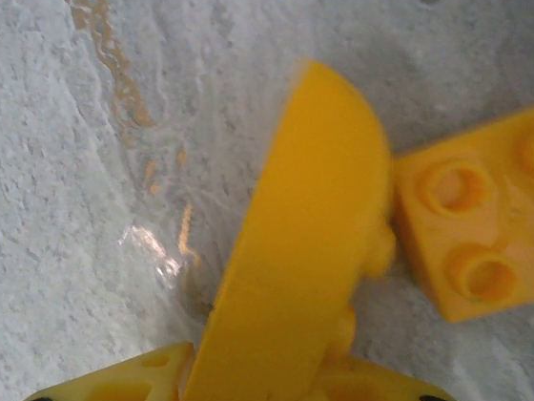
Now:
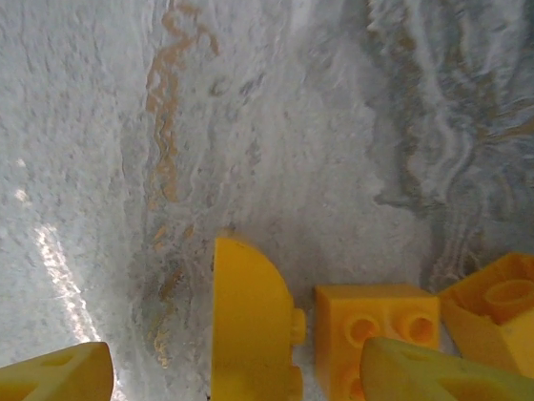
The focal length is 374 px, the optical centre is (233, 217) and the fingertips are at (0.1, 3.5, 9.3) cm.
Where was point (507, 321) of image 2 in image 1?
out of view
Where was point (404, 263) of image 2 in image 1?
[507, 77]
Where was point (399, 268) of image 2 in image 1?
[499, 89]
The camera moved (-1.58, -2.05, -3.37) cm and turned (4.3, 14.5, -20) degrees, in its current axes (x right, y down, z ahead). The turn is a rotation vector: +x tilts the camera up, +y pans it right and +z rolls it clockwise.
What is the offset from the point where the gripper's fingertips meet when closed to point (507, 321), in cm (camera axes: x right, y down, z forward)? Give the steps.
Same point in image 1: out of view, so can't triangulate
Depth by eye: about 9.4 cm
Right of the camera = (x - centre x) * depth / focal length = (507 - 233) * 9.4 / 374 = 6.9 cm
Down from the camera = (y - centre y) * depth / focal length = (321 - 217) * 9.4 / 374 = 2.6 cm
From the fingertips = (right, down, depth) - fingertips = (6.9, 2.6, 9.4) - (0.1, 3.5, 9.3) = (6.8, -0.9, 0.1) cm
Would the fingertips close on that exact spot? no
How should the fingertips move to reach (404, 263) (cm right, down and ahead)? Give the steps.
Same point in image 1: (507, 77)
Lens distortion: small
Without the rotation = (507, 77) rotated by (-4.3, -14.5, 20) degrees = (401, 196)
Parallax in y = 196 - 263 = -67 px
Pixels from centre = 196 - 217 = -21 px
Depth = (focal length * move down - pixels from centre * move ahead) / parallax = (374 * (-2.05) - (-21) * (-3.37)) / (-67) = (-766.7 - 70.77) / (-67) = -837.47 / (-67) = 12.5 cm
Right of the camera = (x - centre x) * depth / focal length = (404 - 233) * 12.5 / 374 = 5.7 cm
Down from the camera = (y - centre y) * depth / focal length = (263 - 217) * 12.5 / 374 = 1.5 cm
From the fingertips = (right, down, depth) - fingertips = (5.7, 1.5, 12.5) - (0.1, 3.5, 9.3) = (5.6, -2.0, 3.2) cm
Would the fingertips close on that exact spot? no
